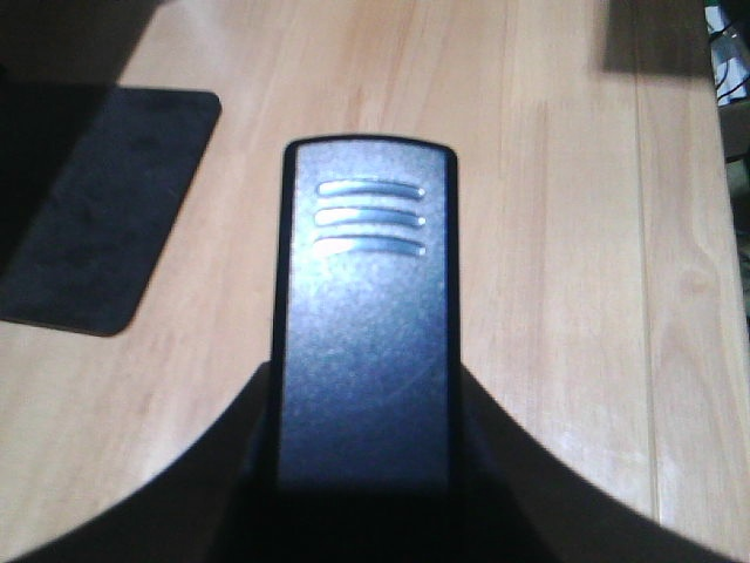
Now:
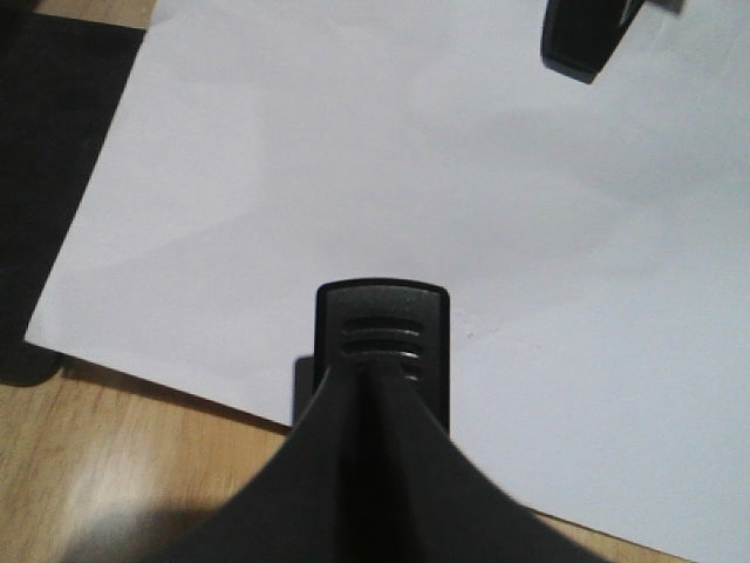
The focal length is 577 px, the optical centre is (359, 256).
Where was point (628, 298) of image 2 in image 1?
[539, 260]
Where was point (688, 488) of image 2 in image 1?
[572, 398]
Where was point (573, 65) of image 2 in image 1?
moved
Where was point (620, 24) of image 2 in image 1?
moved
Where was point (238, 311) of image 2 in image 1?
[251, 284]
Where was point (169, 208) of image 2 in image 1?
[206, 215]
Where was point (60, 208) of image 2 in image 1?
[135, 220]
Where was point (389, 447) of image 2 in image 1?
on the gripper
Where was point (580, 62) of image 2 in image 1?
moved
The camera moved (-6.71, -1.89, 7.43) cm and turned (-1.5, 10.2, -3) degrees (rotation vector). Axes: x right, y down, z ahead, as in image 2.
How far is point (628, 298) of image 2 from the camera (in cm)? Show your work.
Match in image 1: (539, 260)
Lens distortion: small
Corrected for the turn = (539, 260) rotated by (1.5, -10.2, 3) degrees = (431, 251)
Shift in x = 431 - 628 = -197 px
Pixels from centre = 431 - 359 = 72 px
Depth = (focal length * move right - pixels from centre * move ahead) / shift = (577 * (-6.71) - 72 * 7.43) / (-197) = (-3871.67 - 534.96) / (-197) = -4406.63 / (-197) = 22.4 cm
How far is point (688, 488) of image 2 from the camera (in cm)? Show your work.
Match in image 1: (572, 398)
Lens distortion: small
Corrected for the turn = (572, 398) rotated by (1.5, -10.2, 3) degrees = (454, 384)
Shift in x = 454 - 688 = -234 px
Pixels from centre = 454 - 359 = 95 px
Depth = (focal length * move right - pixels from centre * move ahead) / shift = (577 * (-6.71) - 95 * 7.43) / (-234) = (-3871.67 - 705.85) / (-234) = -4577.52 / (-234) = 19.6 cm
